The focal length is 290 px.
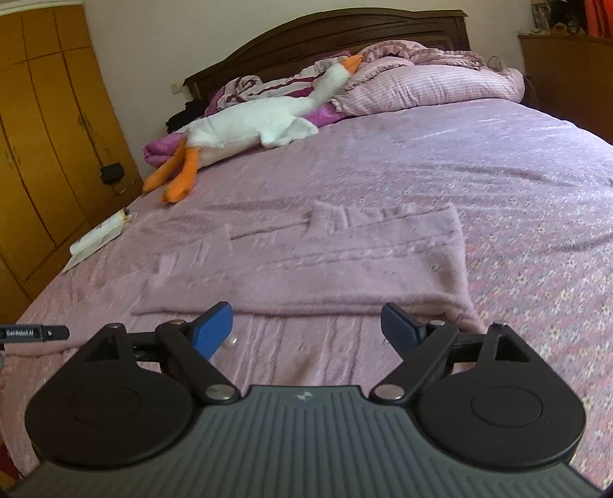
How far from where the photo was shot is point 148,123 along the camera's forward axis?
2.12 metres

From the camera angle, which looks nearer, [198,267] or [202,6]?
[198,267]

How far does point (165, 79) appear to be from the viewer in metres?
1.88

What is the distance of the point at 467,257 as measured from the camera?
263mm

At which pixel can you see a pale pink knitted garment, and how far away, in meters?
(345,264), 0.293 meters

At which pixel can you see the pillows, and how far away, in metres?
(433, 84), 0.916 metres

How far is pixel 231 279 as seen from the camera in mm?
332

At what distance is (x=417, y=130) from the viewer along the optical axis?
0.71m

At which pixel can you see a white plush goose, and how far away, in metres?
(260, 122), 1.021 metres

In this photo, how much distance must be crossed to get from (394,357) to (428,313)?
47 millimetres

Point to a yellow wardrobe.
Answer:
(46,145)

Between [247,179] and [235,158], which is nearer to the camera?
[247,179]

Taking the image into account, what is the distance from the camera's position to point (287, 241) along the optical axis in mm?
377

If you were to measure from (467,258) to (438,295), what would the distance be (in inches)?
3.27

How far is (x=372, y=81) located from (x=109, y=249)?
42.15 inches

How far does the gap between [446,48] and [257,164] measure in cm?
165.9

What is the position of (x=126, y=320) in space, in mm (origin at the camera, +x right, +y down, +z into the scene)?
(-249, 110, 328)

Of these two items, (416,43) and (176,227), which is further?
(416,43)

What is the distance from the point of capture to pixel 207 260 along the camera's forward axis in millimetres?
395

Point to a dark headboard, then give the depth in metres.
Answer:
[326,34], 1.558 metres

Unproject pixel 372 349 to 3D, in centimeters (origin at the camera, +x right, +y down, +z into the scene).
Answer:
(5.1, 8.4, 20.6)

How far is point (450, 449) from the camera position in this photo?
0.04 meters
